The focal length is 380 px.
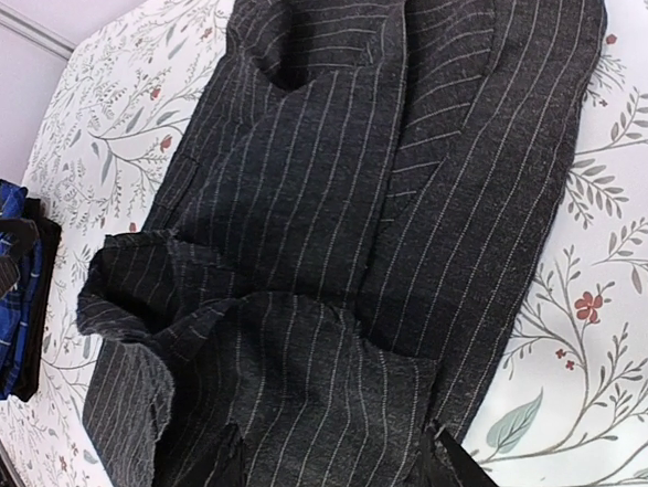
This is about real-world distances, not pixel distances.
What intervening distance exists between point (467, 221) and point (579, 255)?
5.3 cm

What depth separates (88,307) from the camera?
0.151 meters

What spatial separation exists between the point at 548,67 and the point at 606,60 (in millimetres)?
47

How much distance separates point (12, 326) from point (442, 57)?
1.545 feet

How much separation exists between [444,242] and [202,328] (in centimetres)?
10.3

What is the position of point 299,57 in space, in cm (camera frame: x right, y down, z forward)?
(-1.5, -11.1, 20.7)

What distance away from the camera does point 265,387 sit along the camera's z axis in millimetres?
148

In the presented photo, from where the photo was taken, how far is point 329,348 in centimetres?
16.0

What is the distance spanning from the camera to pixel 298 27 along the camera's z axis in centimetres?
21.3

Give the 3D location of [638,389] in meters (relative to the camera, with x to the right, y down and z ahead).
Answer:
(0.131, 0.060, 0.110)

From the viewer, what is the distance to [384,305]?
6.40 inches

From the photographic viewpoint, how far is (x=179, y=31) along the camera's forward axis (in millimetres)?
324

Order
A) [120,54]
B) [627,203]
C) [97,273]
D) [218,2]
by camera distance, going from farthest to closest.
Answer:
[120,54] → [218,2] → [97,273] → [627,203]

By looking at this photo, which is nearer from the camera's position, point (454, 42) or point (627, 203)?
point (627, 203)

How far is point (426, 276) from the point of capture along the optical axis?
15.4cm

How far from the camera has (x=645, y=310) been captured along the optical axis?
116 millimetres

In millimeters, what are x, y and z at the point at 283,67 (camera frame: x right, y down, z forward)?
(-23, -101, 199)

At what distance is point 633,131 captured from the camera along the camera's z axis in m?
0.130

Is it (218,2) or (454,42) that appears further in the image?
(218,2)

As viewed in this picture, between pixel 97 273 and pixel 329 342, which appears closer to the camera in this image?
pixel 329 342

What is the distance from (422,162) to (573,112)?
0.240 ft

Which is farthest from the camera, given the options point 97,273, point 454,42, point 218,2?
point 218,2

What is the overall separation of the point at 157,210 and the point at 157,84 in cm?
15.3
